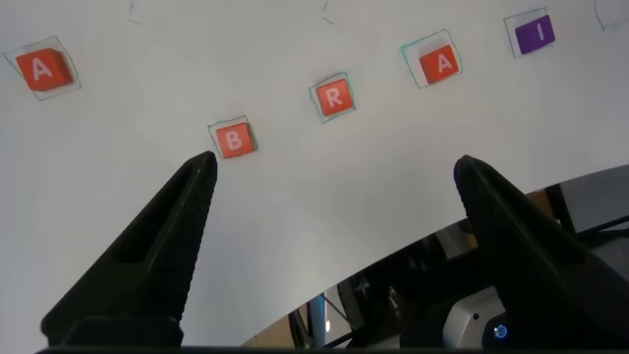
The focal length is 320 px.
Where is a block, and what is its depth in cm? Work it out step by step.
Position in the image: (42, 63)
Endpoints: (38, 51), (50, 88)
Apparent size = sqrt((50 - 38)^2 + (88 - 51)^2) = 39 px
Real size: about 3.2 cm
Depth = focal length * real size / apparent size = 320 * 3.2 / 39 = 26.3 cm
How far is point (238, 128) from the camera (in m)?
0.307
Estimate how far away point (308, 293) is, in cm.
35.3
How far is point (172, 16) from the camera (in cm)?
30.0
